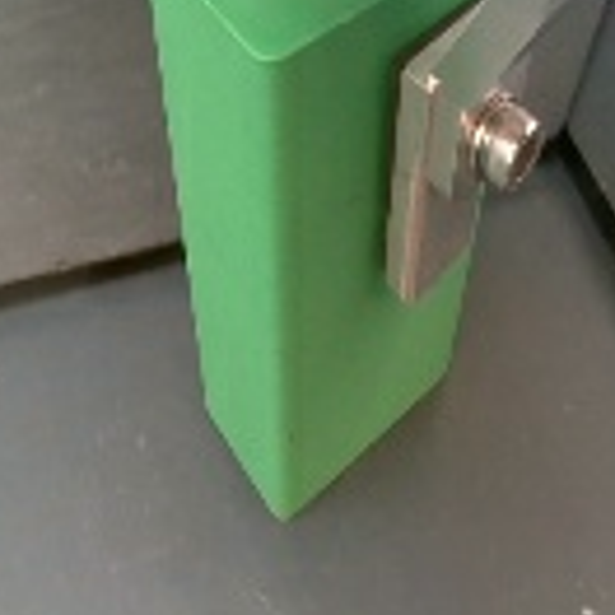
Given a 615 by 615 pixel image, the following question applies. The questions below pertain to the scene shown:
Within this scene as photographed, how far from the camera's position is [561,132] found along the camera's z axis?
0.24 meters

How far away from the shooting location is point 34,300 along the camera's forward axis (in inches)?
8.34

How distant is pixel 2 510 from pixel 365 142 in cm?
11.4

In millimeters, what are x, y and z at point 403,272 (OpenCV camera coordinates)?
(19, -5, 148)

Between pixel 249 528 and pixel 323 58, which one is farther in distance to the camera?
pixel 249 528

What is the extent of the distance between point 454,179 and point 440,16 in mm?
22

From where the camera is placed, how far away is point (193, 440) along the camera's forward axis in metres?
0.19

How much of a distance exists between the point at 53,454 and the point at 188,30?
9.9 centimetres

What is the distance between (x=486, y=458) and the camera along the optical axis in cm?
18.5

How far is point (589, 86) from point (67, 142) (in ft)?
0.52

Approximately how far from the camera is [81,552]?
0.17 meters

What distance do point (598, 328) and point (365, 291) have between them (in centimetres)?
8.6

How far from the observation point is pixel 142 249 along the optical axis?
212 mm

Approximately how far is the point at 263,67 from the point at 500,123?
0.147 ft

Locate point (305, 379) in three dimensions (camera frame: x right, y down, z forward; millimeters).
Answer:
(0, 12, 158)

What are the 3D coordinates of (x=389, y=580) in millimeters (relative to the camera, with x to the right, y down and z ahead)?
(19, 48, 169)

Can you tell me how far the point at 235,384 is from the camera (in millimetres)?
175

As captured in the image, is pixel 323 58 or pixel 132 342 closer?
pixel 323 58

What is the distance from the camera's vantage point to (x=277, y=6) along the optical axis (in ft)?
0.38

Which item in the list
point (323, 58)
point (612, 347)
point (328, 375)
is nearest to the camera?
point (323, 58)

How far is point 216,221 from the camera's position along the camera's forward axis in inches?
5.79

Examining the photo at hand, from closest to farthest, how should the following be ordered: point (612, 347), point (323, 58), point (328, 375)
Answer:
point (323, 58)
point (328, 375)
point (612, 347)

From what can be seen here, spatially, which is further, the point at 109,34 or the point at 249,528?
the point at 109,34
